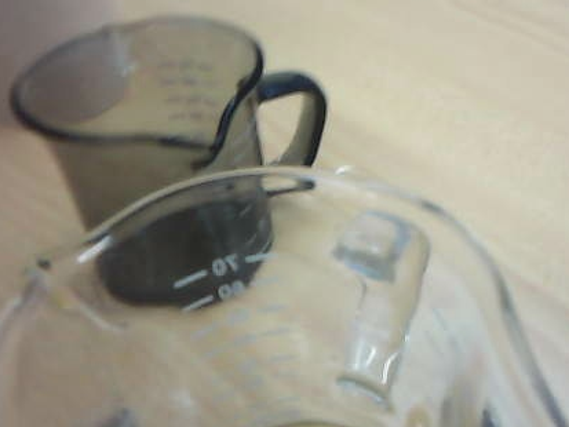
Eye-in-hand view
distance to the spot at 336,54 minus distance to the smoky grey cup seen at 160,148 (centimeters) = 14
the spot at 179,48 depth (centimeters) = 18
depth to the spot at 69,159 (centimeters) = 14
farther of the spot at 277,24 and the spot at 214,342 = spot at 277,24
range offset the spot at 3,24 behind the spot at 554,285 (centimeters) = 5
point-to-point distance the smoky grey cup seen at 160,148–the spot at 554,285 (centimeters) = 11
